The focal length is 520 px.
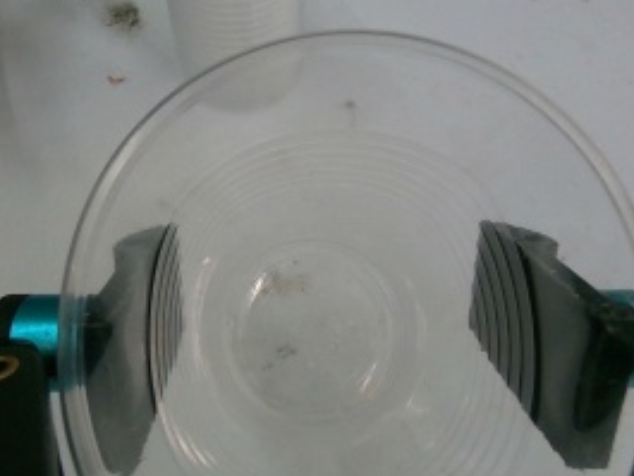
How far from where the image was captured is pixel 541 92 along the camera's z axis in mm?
306

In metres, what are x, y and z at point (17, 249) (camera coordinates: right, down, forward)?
(-0.146, 0.006, 0.241)

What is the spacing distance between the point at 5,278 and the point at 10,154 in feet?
0.245

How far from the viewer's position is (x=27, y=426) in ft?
0.174

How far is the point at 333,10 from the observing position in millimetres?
330

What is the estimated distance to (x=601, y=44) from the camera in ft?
1.074

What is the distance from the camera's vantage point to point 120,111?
0.284 metres

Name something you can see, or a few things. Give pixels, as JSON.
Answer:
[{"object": "single clear cup", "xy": [352, 297]}]

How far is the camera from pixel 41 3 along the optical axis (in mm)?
322

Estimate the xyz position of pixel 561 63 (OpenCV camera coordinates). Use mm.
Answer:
(143, -103, 318)

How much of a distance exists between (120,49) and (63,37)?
0.039 meters

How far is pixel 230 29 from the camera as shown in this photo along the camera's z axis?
0.790ft

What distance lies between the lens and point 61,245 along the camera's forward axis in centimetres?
24.4

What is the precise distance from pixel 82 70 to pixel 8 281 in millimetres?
136
